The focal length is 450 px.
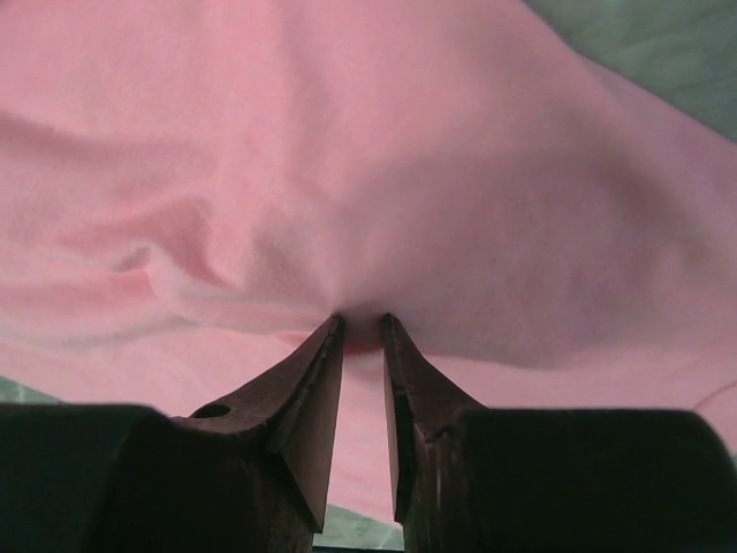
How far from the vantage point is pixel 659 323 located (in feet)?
0.451

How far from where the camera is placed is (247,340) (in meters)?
0.167

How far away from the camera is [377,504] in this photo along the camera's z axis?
203 mm

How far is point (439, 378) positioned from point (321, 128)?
71 mm

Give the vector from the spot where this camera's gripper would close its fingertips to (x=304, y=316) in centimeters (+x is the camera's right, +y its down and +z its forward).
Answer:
(-1.9, -0.4, 0.3)

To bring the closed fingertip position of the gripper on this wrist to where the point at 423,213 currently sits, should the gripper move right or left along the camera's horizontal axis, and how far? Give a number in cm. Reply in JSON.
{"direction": "right", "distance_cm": 1.8}

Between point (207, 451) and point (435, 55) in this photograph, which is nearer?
point (207, 451)

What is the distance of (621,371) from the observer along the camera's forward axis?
148 millimetres

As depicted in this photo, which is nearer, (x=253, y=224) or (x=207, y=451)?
(x=207, y=451)

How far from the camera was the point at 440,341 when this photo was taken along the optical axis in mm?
151

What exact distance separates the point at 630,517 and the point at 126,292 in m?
0.167

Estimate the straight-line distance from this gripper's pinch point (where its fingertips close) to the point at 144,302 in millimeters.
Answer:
78

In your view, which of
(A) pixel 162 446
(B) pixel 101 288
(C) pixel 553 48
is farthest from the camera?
(B) pixel 101 288

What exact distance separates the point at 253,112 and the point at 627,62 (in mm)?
91

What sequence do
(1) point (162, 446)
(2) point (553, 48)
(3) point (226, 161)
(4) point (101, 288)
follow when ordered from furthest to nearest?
(4) point (101, 288)
(3) point (226, 161)
(2) point (553, 48)
(1) point (162, 446)

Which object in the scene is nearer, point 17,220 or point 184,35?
point 184,35

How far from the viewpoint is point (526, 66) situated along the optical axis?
0.106 metres

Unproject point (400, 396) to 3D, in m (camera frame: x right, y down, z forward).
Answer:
(0.004, 0.024, 0.088)

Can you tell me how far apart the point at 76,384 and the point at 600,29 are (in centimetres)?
22.5

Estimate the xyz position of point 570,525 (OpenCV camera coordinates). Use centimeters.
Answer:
(1.2, 1.6, 2.9)

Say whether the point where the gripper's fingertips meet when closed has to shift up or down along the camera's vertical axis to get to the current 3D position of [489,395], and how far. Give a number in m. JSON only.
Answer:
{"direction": "down", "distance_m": 0.025}

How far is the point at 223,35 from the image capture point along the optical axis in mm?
108

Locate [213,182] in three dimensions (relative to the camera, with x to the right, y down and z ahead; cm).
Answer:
(-4.8, -2.7, 13.2)

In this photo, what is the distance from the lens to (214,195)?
13.3 centimetres

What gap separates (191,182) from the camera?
133 millimetres

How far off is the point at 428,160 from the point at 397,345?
50 mm

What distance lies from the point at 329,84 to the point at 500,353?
3.81 inches
